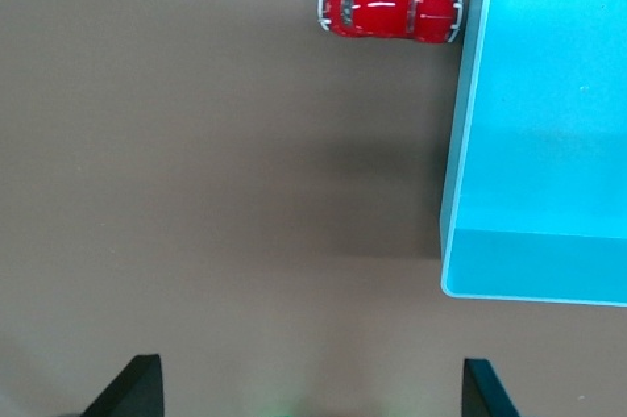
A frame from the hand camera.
(1) If the gripper visits the red beetle toy located at (x=390, y=9) and then comes home, is the homeward part of the trip rightward as seen from the wrist camera?
Solution: No
(2) Which way should the blue box located at (x=585, y=91) slide to reach the farther side edge of the photo, right or left?
Solution: Left
